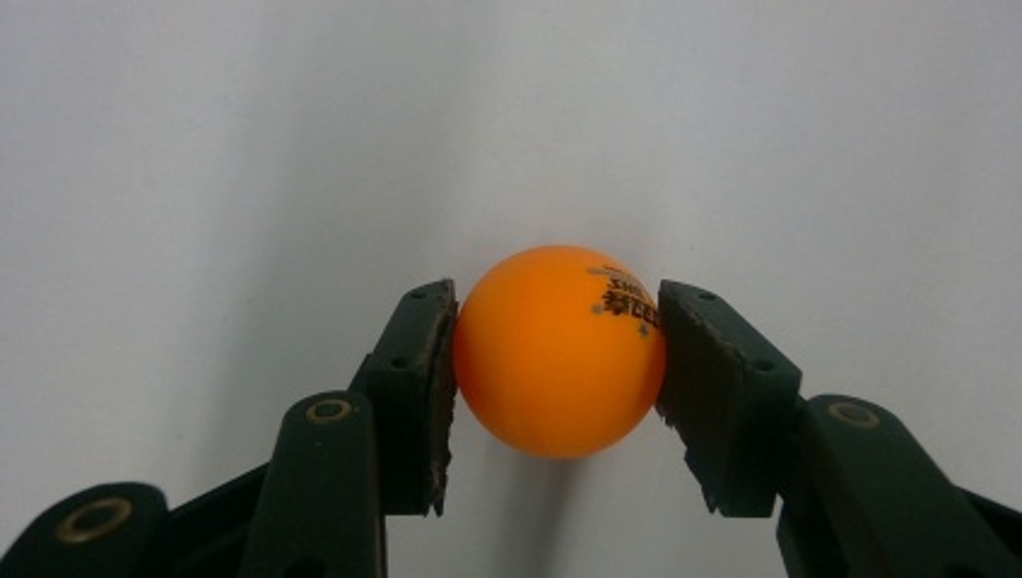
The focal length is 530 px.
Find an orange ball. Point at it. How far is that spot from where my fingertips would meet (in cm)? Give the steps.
Where the fingertips would meet: pixel (555, 323), depth ≈ 11.4 cm
Orange ball: pixel (558, 338), depth ≈ 7.6 cm
Forward = object depth - fingertip depth = 7.6 - 11.4 = -3.8 cm
Right of the fingertips ≈ -0.3 cm
Down from the fingertips ≈ 0.0 cm
Straight-line distance = √(forward² + right² + down²) = √((-3.8)² + (-0.3)² + 0.0²) = 3.8 cm
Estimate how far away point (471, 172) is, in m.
0.15
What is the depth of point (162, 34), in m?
0.17
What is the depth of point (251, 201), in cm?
16.0
